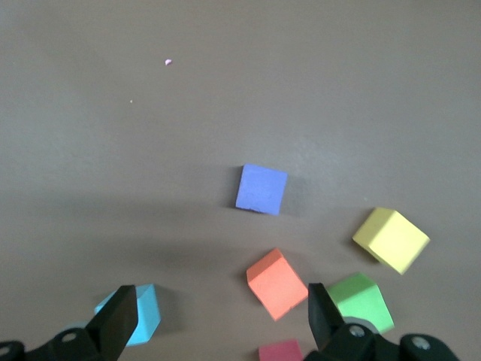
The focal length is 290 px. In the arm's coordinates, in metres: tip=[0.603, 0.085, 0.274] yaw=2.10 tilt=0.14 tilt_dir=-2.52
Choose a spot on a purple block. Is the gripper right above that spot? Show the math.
Purple block: pixel (263, 184)
Going straight down, the gripper lands at: (235, 225)
Error right in the picture ≈ 0.039 m
Error up in the picture ≈ 0.061 m
Picture right, in the arm's axes = (cos(yaw), sin(yaw)) = (cos(2.10), sin(2.10)) = (-0.505, 0.863)
Picture up, in the arm's axes = (-sin(yaw), cos(yaw)) = (-0.863, -0.505)
Move = error right × picture right + error up × picture up = 0.039 × (-0.505, 0.863) + 0.061 × (-0.863, -0.505) = (-0.072, 0.003) m
New position = tip + move = (0.603, 0.085) + (-0.072, 0.003) = (0.531, 0.088) m
Length of the move = √((-0.072)² + 0.003²) = 0.072 m
Lined up (within 0.02 m)? 0.072 ≥ 0.02, so no
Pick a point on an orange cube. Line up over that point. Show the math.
Orange cube: pixel (273, 280)
Going straight down, the gripper lands at: (235, 225)
Error right in the picture ≈ 0.051 m
Error up in the picture ≈ -0.066 m
Picture right, in the arm's axes = (cos(yaw), sin(yaw)) = (cos(2.10), sin(2.10)) = (-0.505, 0.863)
Picture up, in the arm's axes = (-sin(yaw), cos(yaw)) = (-0.863, -0.505)
Move = error right × picture right + error up × picture up = 0.051 × (-0.505, 0.863) + (-0.066) × (-0.863, -0.505) = (0.031, 0.077) m
New position = tip + move = (0.603, 0.085) + (0.031, 0.077) = (0.634, 0.162) m
Length of the move = √(0.031² + 0.077²) = 0.083 m
Lined up before the move (within 0.02 m)? 0.083 ≥ 0.02, so no
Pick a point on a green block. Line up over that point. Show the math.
Green block: pixel (356, 296)
Going straight down, the gripper lands at: (235, 225)
Error right in the picture ≈ 0.160 m
Error up in the picture ≈ -0.088 m
Picture right, in the arm's axes = (cos(yaw), sin(yaw)) = (cos(2.10), sin(2.10)) = (-0.505, 0.863)
Picture up, in the arm's axes = (-sin(yaw), cos(yaw)) = (-0.863, -0.505)
Move = error right × picture right + error up × picture up = 0.160 × (-0.505, 0.863) + (-0.088) × (-0.863, -0.505) = (-0.005, 0.183) m
New position = tip + move = (0.603, 0.085) + (-0.005, 0.183) = (0.598, 0.268) m
Length of the move = √((-0.005)² + 0.183²) = 0.183 m
Lined up before the move (within 0.02 m)? 0.183 ≥ 0.02, so no
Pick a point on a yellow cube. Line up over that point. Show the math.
Yellow cube: pixel (388, 236)
Going straight down, the gripper lands at: (235, 225)
Error right in the picture ≈ 0.205 m
Error up in the picture ≈ -0.010 m
Picture right, in the arm's axes = (cos(yaw), sin(yaw)) = (cos(2.10), sin(2.10)) = (-0.505, 0.863)
Picture up, in the arm's axes = (-sin(yaw), cos(yaw)) = (-0.863, -0.505)
Move = error right × picture right + error up × picture up = 0.205 × (-0.505, 0.863) + (-0.010) × (-0.863, -0.505) = (-0.095, 0.182) m
New position = tip + move = (0.603, 0.085) + (-0.095, 0.182) = (0.508, 0.267) m
Length of the move = √((-0.095)² + 0.182²) = 0.205 m
Lined up before the move (within 0.02 m)? 0.205 ≥ 0.02, so no
